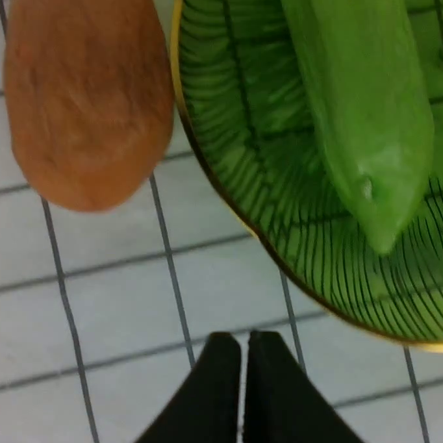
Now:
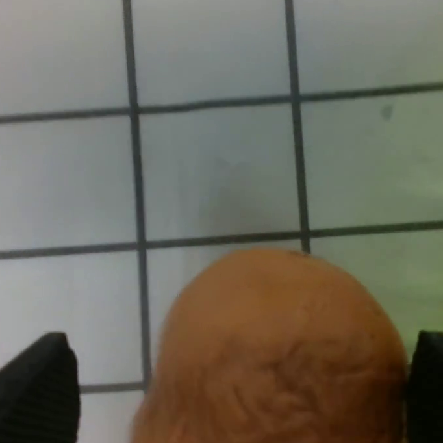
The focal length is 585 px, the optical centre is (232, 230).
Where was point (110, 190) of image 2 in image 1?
out of view
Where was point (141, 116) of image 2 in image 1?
out of view
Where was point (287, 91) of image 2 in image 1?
out of view
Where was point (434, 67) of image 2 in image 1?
out of view
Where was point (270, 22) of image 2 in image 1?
out of view
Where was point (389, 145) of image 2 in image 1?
out of view
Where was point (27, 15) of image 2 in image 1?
out of view
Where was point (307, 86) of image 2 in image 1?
out of view
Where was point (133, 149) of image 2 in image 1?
out of view
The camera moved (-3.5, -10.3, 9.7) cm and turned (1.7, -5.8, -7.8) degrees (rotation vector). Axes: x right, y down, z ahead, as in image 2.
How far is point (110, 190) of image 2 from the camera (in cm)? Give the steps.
Match in image 1: out of view, so can't triangulate
Estimated depth ≈ 17.3 cm
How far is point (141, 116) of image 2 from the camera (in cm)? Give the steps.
Match in image 1: out of view, so can't triangulate
Estimated depth ≈ 17.4 cm
